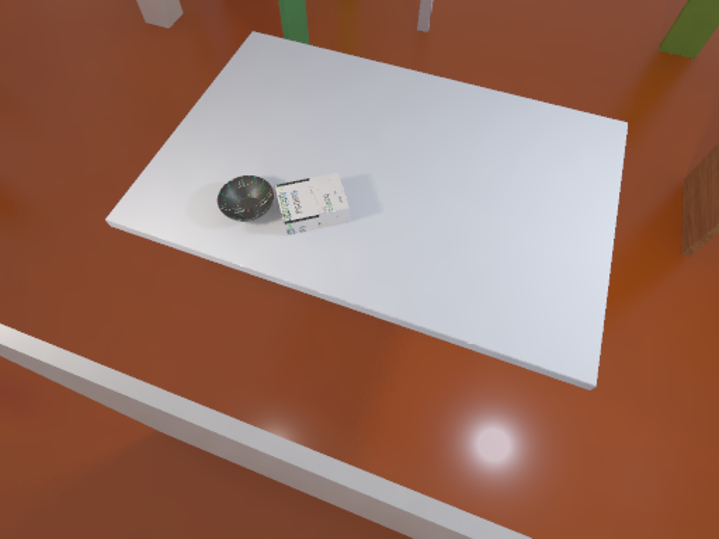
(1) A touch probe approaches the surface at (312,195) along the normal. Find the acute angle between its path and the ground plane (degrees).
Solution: 90°.
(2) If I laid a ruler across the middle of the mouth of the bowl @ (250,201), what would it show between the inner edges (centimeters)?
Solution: 12 cm.
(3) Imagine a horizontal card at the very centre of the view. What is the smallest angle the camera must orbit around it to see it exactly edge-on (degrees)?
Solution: 61°.
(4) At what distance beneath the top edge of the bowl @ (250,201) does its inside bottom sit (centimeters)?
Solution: 4 cm.
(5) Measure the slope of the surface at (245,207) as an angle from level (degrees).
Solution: 2°.
